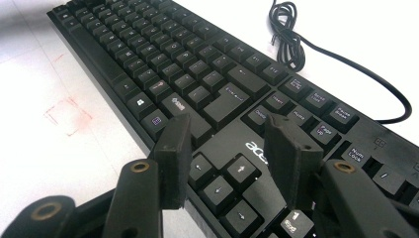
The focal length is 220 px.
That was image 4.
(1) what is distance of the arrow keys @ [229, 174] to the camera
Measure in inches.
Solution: 5.2 in
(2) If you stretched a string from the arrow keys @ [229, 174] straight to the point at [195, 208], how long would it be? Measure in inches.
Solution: 1.1 in
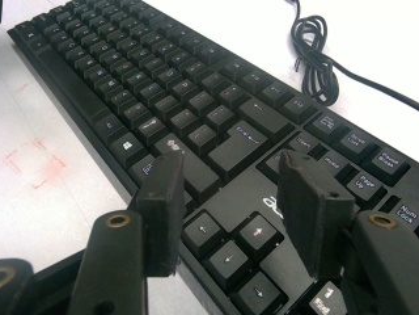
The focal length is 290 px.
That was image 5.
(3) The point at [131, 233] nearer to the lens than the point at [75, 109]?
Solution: Yes
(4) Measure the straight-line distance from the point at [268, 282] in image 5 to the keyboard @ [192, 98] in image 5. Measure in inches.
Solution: 4.8 in
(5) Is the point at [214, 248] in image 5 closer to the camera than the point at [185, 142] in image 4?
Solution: No
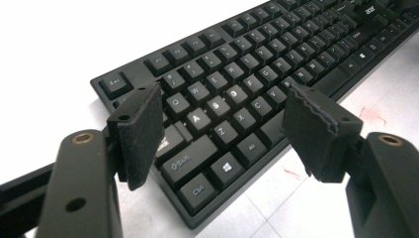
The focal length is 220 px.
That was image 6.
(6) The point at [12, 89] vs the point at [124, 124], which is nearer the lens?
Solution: The point at [124, 124]
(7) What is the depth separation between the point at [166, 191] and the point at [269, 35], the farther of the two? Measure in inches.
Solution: 2.9 in
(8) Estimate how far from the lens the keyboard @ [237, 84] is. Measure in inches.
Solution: 7.0 in
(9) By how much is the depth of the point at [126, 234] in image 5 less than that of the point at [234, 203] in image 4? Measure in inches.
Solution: 2.4 in
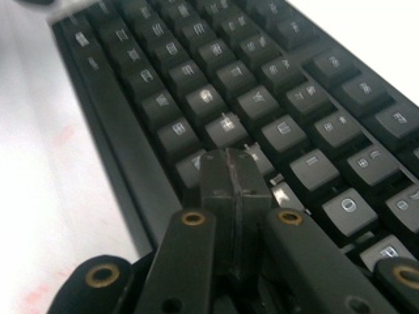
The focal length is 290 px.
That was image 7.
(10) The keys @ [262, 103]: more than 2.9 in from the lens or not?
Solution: Yes
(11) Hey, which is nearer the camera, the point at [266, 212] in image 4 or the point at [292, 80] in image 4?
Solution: The point at [266, 212] in image 4
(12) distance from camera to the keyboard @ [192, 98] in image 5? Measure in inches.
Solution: 7.5 in
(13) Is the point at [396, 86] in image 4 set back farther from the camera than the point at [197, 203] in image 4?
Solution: Yes
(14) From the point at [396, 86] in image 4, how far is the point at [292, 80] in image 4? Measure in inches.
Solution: 4.1 in
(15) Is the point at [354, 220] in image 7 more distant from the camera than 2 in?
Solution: Yes
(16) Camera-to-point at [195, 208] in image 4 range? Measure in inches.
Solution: 5.0 in
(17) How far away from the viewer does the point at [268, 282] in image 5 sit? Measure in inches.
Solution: 4.9 in
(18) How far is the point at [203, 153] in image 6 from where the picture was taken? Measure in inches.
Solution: 5.6 in
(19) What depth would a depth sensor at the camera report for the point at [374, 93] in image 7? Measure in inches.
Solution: 4.7 in
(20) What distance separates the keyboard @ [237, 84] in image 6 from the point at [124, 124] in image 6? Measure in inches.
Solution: 4.7 in
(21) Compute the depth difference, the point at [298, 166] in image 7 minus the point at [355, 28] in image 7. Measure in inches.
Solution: -2.3 in
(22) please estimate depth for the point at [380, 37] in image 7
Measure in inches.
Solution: 6.5 in
